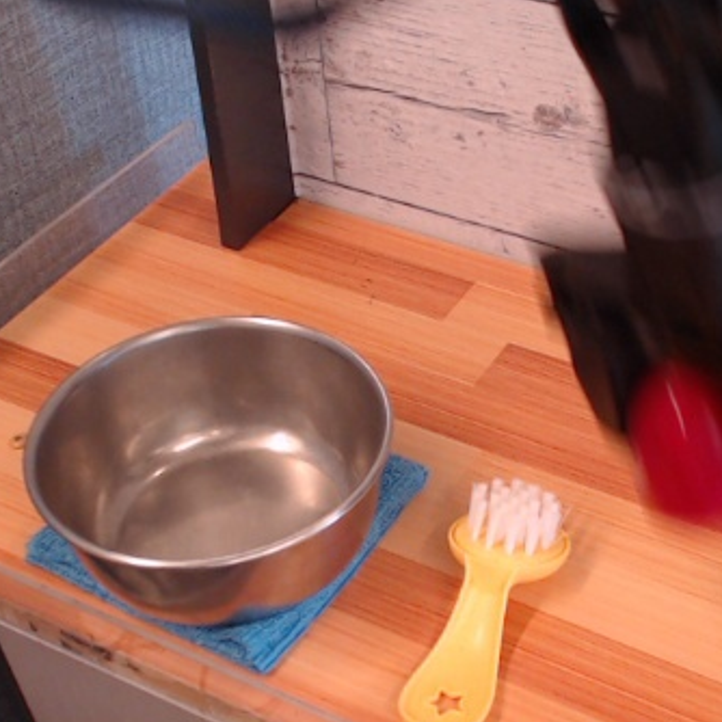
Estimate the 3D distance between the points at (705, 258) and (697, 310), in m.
0.020
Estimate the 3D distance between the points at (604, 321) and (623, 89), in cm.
8.8
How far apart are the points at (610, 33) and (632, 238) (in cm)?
5.4
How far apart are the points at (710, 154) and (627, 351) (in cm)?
9.4
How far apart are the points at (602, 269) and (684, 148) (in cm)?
6.9
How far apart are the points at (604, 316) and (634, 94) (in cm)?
8.7
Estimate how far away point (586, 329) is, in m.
0.359
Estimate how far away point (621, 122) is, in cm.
29.2
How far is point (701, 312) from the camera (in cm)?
32.6
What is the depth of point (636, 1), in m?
0.286
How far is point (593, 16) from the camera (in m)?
0.287
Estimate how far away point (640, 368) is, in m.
0.383
